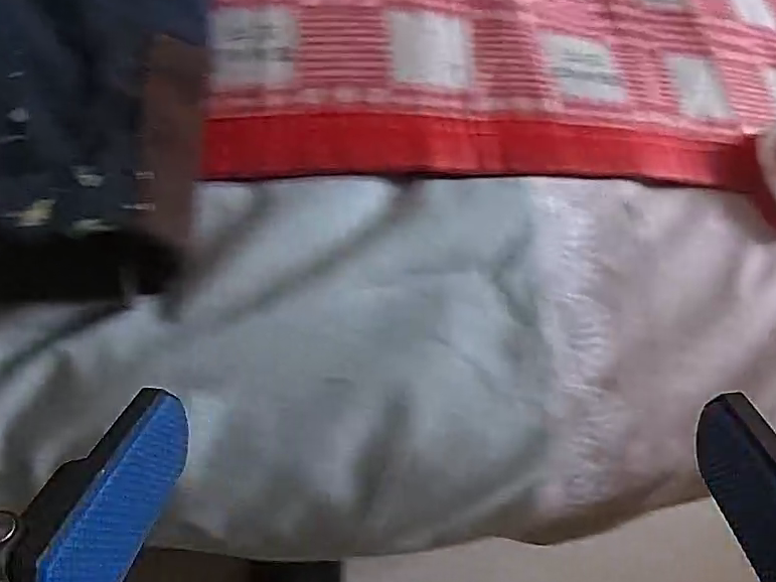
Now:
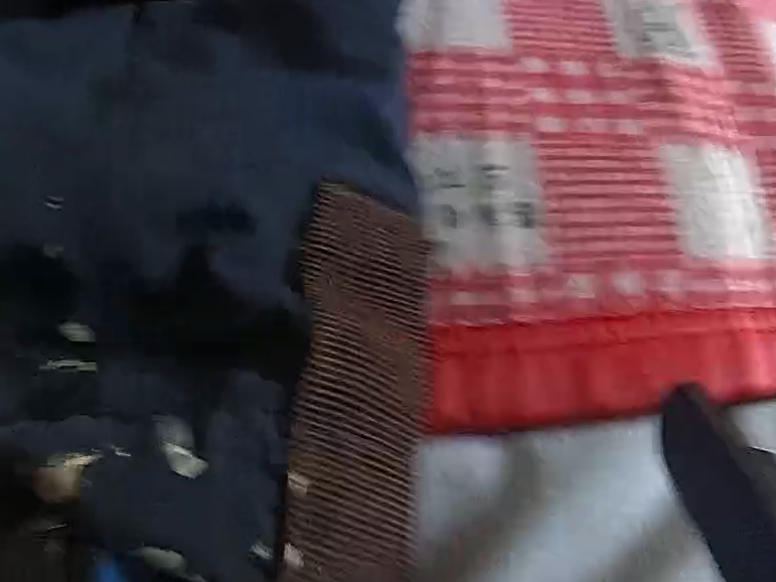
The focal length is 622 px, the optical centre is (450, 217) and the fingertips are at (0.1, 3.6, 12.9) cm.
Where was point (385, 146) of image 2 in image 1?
[192, 13]
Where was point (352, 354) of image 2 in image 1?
[164, 116]
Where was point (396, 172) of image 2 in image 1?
[196, 27]
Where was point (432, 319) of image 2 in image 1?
[213, 111]
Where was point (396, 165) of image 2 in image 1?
[197, 23]
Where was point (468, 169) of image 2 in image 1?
[251, 28]
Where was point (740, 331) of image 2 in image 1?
[426, 130]
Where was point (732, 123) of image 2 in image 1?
out of view
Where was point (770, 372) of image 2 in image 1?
[449, 159]
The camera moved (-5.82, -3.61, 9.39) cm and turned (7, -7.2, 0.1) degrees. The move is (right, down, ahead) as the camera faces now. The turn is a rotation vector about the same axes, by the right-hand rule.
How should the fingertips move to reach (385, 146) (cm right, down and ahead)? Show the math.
Match in image 1: (192, 13)
Lens distortion: too large to triangulate
Estimated depth: about 15.7 cm
Right of the camera = (x - centre x) * depth / focal length = (385 - 450) * 15.7 / 622 = -1.6 cm
Down from the camera = (y - centre y) * depth / focal length = (146 - 217) * 15.7 / 622 = -1.8 cm
Offset = (right, down, depth) - fingertips = (-1.6, -1.8, 15.7) - (0.1, 3.6, 12.9) = (-1.7, -5.4, 2.8) cm
Would closing now pinch that exact spot? no
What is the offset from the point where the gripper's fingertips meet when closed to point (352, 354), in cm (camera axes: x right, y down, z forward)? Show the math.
Match in image 1: (164, 116)
Lens distortion: too large to triangulate
Estimated depth: about 12.6 cm
Right of the camera = (x - centre x) * depth / focal length = (352 - 450) * 12.6 / 622 = -2.0 cm
Down from the camera = (y - centre y) * depth / focal length = (354 - 217) * 12.6 / 622 = 2.8 cm
Offset = (right, down, depth) - fingertips = (-2.0, 2.8, 12.6) - (0.1, 3.6, 12.9) = (-2.1, -0.8, -0.3) cm
Would closing now pinch that exact spot? maybe
